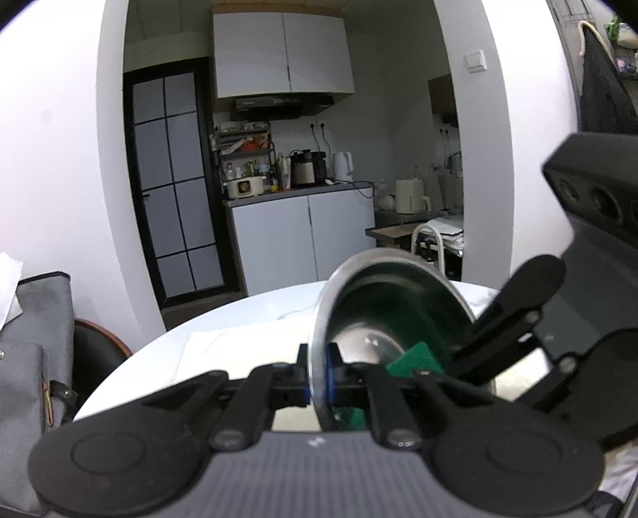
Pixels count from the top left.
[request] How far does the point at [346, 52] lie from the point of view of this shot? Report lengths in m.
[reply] 1.643
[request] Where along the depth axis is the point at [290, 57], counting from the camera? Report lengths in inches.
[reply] 60.6
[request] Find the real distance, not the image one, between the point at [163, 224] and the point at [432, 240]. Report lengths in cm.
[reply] 182.2
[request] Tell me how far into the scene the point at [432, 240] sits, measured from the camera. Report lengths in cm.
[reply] 112.7
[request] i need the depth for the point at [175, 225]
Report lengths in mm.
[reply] 1998
